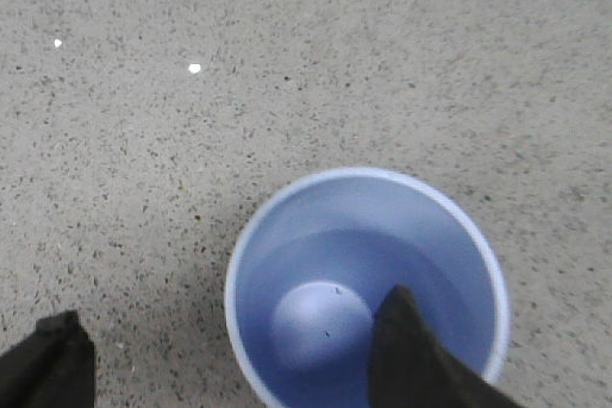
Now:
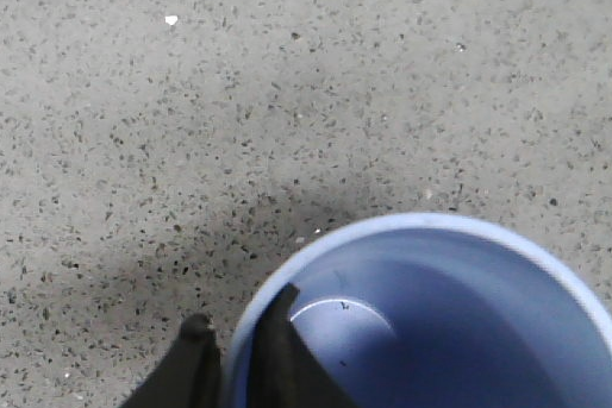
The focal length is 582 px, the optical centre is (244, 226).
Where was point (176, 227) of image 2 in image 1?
[197, 217]
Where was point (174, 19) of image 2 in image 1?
[196, 67]
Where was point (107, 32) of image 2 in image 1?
[146, 77]
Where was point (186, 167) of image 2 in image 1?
[204, 172]
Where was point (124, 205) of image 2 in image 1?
[157, 200]
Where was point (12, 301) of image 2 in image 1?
[70, 272]
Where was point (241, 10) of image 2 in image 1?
[246, 60]
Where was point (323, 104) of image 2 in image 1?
[308, 126]
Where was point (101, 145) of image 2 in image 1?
[140, 157]
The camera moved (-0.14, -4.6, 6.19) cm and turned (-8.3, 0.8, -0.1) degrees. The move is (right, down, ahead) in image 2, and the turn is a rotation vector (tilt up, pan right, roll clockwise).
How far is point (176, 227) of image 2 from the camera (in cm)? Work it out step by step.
Same point in image 1: (197, 217)
Lens distortion: small
Without the rotation = (197, 217) rotated by (8.3, -0.8, 0.1) degrees = (188, 132)
Disparity in y = 132 - 227 = -95 px
Pixels from centre = 132 - 226 = -94 px
Depth = (focal length * move down - pixels from centre * move ahead) / disparity = (582 * (-4.6) - (-94) * 6.19) / (-95) = (-2677.2 - (-581.86)) / (-95) = -2095.34 / (-95) = 22.1 cm
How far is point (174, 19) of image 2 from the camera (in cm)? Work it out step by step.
Same point in image 1: (196, 67)
Lens distortion: small
Without the rotation = (196, 67) rotated by (8.3, -0.8, 0.1) degrees = (185, -28)
Disparity in y = -28 - 19 = -47 px
Pixels from centre = -28 - 226 = -254 px
Depth = (focal length * move down - pixels from centre * move ahead) / disparity = (582 * (-4.6) - (-254) * 6.19) / (-47) = (-2677.2 - (-1572.26)) / (-47) = -1104.94 / (-47) = 23.5 cm
